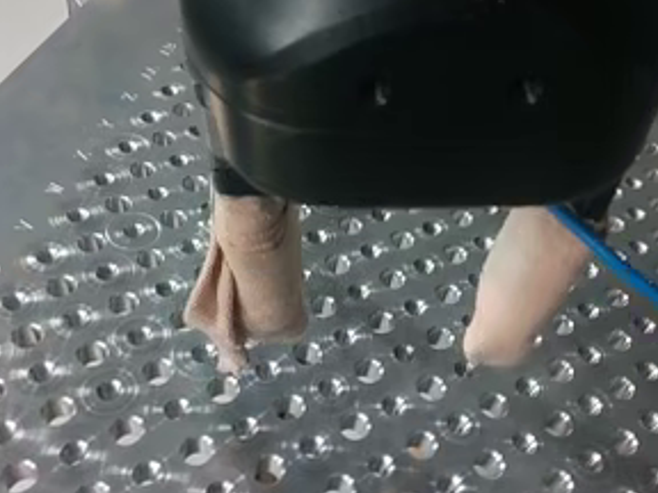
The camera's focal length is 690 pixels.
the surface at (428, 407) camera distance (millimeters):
208
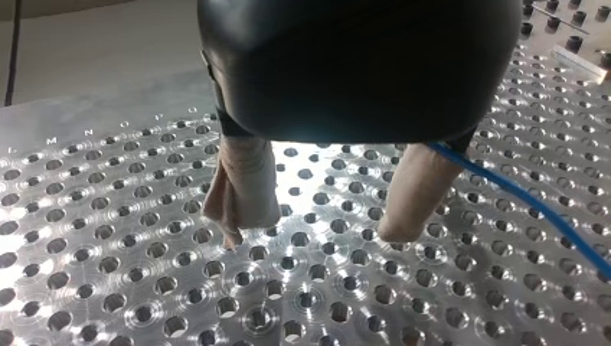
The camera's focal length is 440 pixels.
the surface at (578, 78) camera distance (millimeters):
305
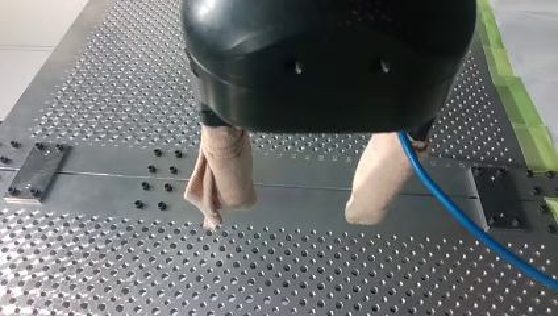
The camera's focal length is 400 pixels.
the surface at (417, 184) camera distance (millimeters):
552
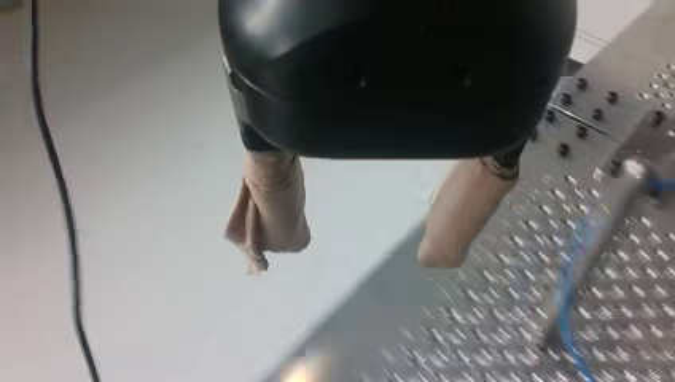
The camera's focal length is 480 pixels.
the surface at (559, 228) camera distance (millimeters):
367
